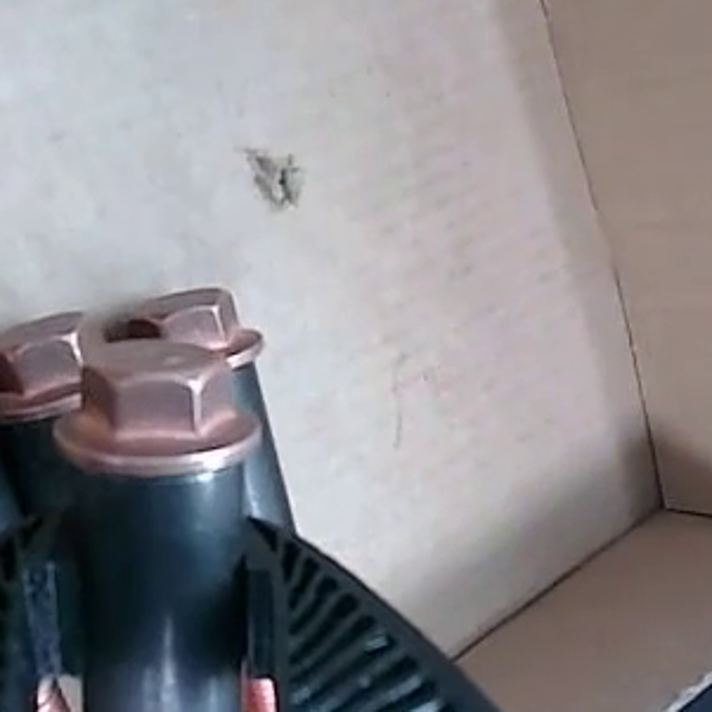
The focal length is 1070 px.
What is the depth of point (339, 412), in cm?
18.7
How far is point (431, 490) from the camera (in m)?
0.199
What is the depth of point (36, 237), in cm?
15.8
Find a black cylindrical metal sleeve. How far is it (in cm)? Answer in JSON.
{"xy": [162, 540], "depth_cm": 11.0}
